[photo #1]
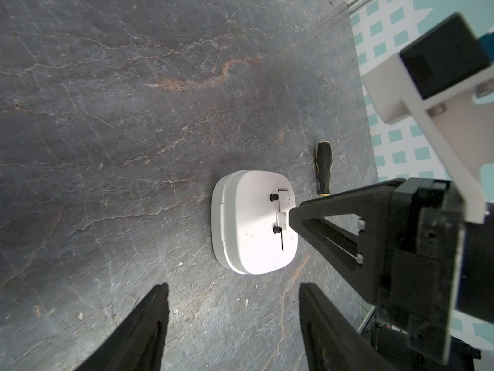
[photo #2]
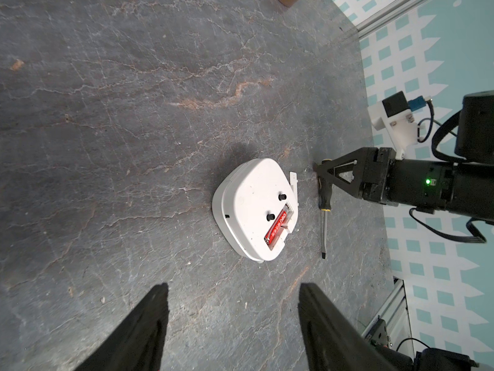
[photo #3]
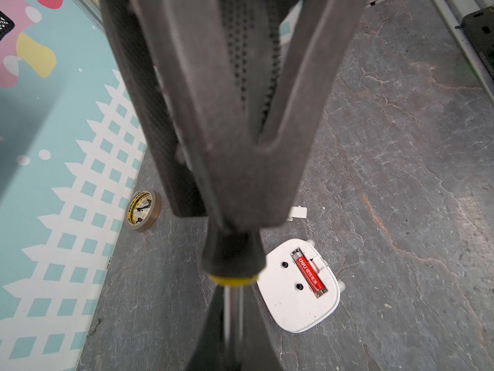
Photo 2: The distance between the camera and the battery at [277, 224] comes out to 233 mm.
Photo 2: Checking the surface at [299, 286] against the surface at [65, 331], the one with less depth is the surface at [65, 331].
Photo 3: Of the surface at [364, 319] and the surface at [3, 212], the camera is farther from the surface at [3, 212].
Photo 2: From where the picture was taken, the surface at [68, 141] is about 139 mm away.
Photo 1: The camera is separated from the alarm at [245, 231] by 182 mm.
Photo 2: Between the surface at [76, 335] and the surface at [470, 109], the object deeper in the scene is the surface at [470, 109].
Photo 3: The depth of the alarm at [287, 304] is 262 mm.
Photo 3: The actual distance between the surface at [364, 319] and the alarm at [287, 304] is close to 89 mm.
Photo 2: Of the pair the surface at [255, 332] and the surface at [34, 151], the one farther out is the surface at [255, 332].
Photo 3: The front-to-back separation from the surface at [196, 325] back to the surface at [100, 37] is 228 mm.
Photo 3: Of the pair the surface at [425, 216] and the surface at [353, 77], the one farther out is the surface at [353, 77].
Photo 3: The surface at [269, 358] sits 60 mm from the camera.
